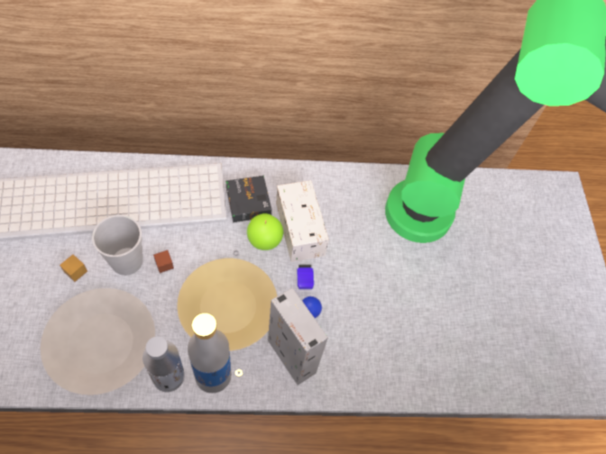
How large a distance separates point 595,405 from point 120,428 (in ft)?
3.60

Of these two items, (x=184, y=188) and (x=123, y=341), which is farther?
(x=184, y=188)

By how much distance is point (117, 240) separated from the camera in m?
1.05

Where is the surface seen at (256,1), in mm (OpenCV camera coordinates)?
(-91, -442, 1162)

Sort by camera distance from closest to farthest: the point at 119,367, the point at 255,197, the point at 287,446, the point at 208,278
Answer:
the point at 119,367
the point at 208,278
the point at 255,197
the point at 287,446

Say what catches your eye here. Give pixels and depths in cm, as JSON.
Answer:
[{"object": "cup", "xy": [118, 242], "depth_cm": 105.7}, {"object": "box", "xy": [248, 198], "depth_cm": 112.3}, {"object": "bottle", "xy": [209, 355], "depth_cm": 82.6}, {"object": "keyboard", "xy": [102, 199], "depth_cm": 110.9}]

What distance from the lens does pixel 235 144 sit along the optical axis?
1.55 metres

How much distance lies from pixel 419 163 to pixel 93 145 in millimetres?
922

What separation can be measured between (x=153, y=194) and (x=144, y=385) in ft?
1.19

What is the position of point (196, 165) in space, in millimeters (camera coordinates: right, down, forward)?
(-210, -122, 1169)

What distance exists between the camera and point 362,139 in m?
1.53

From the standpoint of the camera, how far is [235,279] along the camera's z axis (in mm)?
1061

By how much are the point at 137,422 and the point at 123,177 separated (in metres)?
0.71

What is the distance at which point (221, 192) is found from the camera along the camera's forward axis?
1141 mm

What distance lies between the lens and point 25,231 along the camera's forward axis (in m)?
1.07

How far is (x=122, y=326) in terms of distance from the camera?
100.2 centimetres

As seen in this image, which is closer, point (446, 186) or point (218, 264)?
point (446, 186)

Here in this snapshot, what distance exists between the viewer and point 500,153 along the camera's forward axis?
159.1 cm
